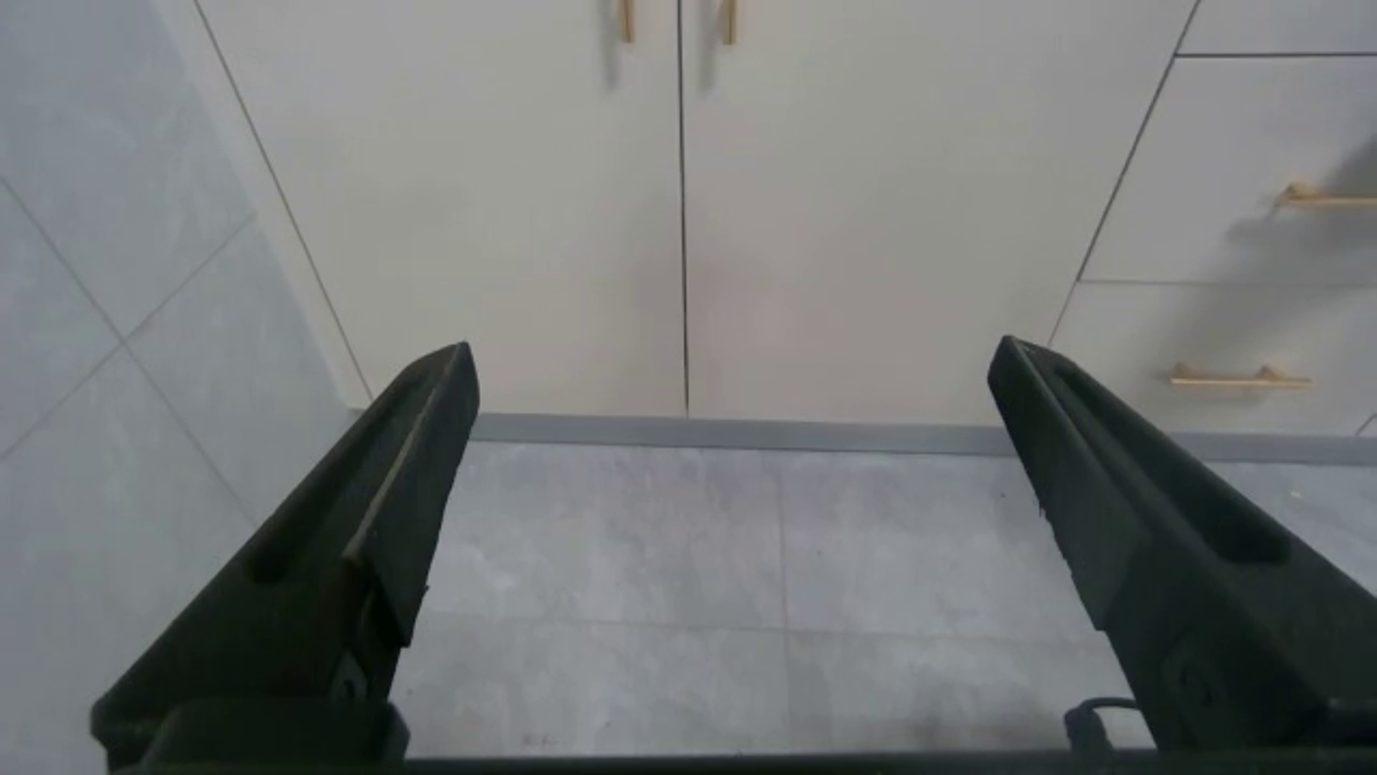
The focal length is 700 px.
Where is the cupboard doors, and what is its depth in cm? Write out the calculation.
Pixel: (863, 194)
Opposite edges: (687, 212), (1100, 212)
Size in the image = 1100 - 687 = 413 px
Real size ≈ 41.2 cm
Distance = focal length × real size / size in the image = 700 × 41.2 / 413 = 69.8 cm
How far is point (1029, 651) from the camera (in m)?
0.80
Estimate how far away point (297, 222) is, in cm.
74.2
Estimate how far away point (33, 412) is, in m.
0.51
